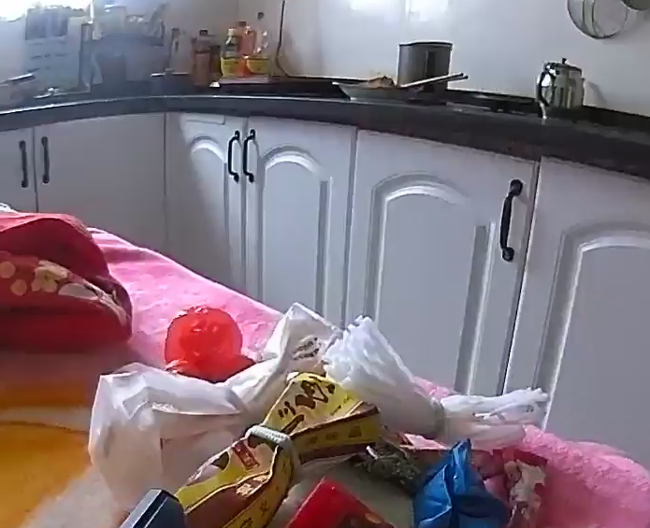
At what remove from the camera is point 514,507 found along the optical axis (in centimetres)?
25.9

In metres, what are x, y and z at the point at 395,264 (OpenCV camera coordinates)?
(0.130, -0.001, 1.073)

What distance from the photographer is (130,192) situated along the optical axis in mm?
1679

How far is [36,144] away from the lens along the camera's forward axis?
144.8 cm

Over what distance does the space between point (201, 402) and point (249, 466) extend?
0.050 m

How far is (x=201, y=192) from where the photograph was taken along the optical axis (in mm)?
1601

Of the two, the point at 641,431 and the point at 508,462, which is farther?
the point at 641,431

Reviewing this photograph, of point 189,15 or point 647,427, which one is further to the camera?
point 189,15

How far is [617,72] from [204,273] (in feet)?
4.043

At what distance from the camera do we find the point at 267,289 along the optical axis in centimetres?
143.5

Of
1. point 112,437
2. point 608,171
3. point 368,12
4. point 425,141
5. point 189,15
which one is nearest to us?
point 112,437

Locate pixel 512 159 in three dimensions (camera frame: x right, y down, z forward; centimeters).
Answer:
(28.0, -16.6, 84.1)

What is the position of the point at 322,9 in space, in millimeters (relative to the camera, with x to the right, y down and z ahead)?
(-36, -908, 1919)

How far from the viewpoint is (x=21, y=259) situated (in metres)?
0.419

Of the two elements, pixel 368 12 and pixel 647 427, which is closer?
pixel 647 427

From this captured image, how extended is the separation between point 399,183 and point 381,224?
9.5 centimetres

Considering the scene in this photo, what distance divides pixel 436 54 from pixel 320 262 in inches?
22.46

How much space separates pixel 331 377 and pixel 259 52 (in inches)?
73.07

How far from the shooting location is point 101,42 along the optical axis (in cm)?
193.1

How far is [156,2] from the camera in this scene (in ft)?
6.714

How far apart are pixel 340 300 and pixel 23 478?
3.119 ft

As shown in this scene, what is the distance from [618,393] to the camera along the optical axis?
75.5cm

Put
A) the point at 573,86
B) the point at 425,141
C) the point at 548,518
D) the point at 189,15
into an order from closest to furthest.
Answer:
the point at 548,518, the point at 425,141, the point at 573,86, the point at 189,15
